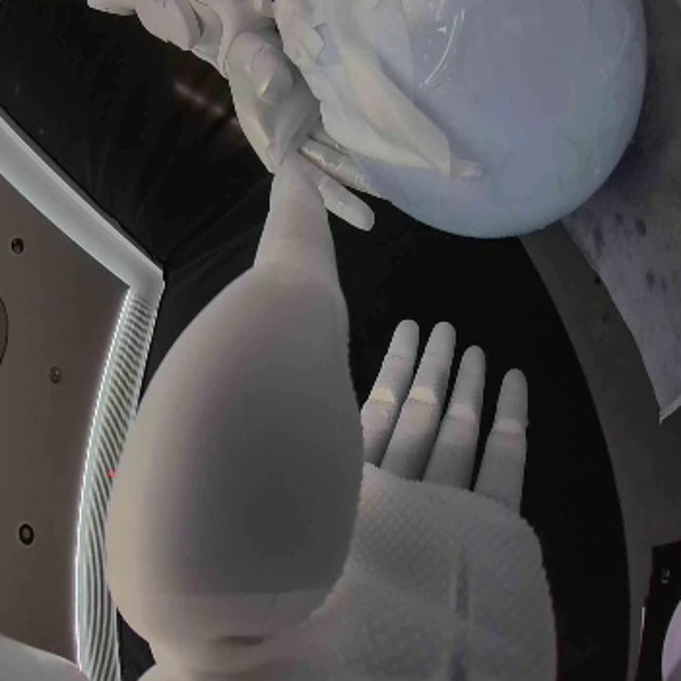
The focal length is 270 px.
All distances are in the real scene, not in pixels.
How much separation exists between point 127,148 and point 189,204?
407mm

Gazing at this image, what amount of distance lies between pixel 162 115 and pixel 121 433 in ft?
4.16

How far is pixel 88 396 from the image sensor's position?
36.17 inches

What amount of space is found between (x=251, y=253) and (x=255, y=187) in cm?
30.6

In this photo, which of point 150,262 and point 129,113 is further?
point 150,262

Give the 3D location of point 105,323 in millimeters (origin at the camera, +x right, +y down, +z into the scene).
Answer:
(-1234, -72, 1056)

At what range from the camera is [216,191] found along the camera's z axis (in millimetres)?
1149

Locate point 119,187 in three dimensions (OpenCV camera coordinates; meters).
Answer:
(-1.161, -0.658, 1.006)

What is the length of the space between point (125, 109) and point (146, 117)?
0.11 m

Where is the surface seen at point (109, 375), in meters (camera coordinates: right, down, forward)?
(-1.195, 0.152, 1.048)

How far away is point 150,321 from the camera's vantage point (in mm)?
1326

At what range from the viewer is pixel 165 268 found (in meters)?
1.44

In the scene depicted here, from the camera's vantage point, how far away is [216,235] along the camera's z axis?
1244mm

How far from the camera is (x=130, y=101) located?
0.73 meters

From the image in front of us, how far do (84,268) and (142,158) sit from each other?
0.56 meters

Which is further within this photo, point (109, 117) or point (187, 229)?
point (187, 229)

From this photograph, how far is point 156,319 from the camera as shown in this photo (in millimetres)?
1356

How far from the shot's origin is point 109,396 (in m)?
1.03

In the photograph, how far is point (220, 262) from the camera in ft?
3.88

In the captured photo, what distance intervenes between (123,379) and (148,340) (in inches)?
9.90

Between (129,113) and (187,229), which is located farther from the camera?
(187,229)
